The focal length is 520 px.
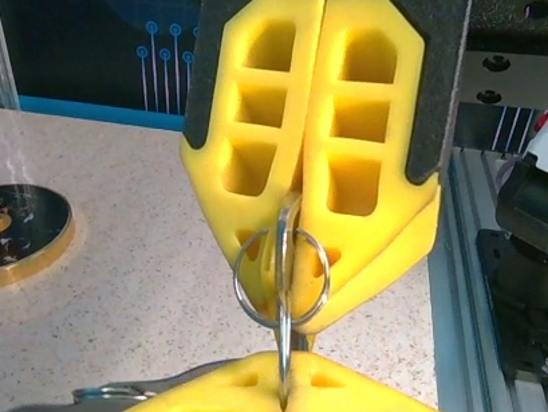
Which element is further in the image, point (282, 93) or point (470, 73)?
point (470, 73)

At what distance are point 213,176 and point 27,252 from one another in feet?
1.517

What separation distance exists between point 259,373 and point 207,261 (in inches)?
17.96

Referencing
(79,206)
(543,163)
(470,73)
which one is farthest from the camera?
(79,206)

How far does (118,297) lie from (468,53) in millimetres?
425

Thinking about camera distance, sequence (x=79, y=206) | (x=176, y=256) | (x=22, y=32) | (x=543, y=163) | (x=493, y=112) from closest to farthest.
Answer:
(x=543, y=163) < (x=176, y=256) < (x=79, y=206) < (x=493, y=112) < (x=22, y=32)

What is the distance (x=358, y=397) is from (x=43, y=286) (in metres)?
0.481

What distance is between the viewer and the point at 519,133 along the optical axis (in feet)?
2.392

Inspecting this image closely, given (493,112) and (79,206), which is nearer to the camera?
(79,206)

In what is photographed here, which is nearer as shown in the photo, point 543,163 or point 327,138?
point 327,138

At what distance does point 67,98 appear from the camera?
2.850 feet

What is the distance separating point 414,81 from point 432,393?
378 mm

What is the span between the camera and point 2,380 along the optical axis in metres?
0.408

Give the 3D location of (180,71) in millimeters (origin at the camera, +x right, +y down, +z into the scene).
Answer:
(-144, -206, 795)

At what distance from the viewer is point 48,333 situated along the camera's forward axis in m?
0.448

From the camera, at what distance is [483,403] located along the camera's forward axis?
41.2cm

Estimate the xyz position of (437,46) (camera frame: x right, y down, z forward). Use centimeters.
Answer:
(2.8, -2.8, 8.9)

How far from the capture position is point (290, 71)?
0.097 m

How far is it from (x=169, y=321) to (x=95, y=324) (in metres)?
0.064

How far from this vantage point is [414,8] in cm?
9.0

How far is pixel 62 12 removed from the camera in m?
0.783

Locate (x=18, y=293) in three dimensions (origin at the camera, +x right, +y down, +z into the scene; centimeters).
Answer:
(-23.7, 8.1, 48.5)

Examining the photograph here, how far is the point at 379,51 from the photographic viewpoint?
0.096 m
